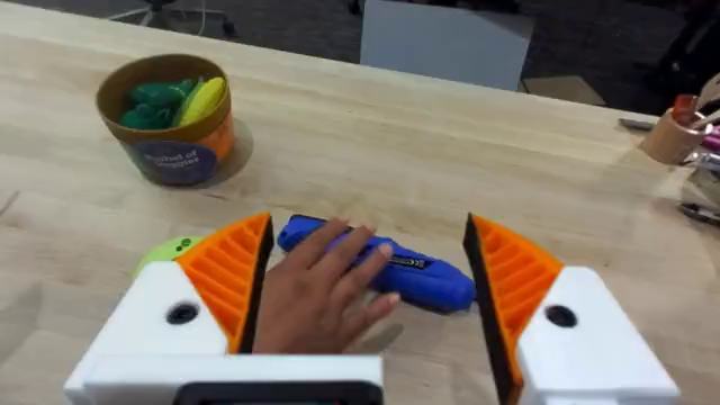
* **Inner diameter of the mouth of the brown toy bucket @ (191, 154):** 5 in
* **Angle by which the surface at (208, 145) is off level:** 89 degrees
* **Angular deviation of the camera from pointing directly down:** 29 degrees
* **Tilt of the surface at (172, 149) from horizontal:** 86 degrees
